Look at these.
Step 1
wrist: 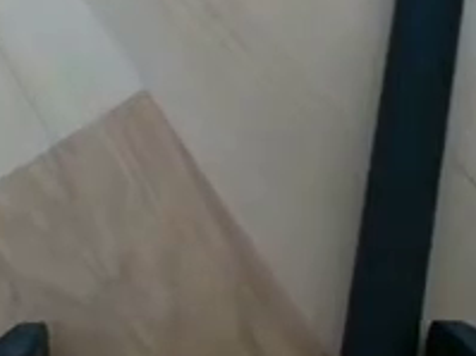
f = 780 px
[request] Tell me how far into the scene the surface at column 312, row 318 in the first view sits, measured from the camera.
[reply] It's 104 mm away.
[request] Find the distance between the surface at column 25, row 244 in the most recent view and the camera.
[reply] Depth: 103 mm.
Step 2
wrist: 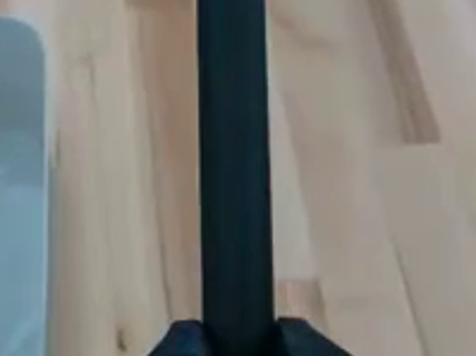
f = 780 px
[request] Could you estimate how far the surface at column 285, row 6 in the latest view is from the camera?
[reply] Roughly 504 mm.
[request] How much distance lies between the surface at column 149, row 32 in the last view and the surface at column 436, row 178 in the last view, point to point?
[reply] It's about 190 mm.
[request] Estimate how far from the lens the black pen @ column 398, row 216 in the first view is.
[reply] About 103 mm from the camera.
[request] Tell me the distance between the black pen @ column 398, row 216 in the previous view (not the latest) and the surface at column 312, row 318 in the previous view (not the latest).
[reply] Somewhere around 18 mm.
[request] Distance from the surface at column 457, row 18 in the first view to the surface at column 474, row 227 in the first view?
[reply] Just about 29 mm.
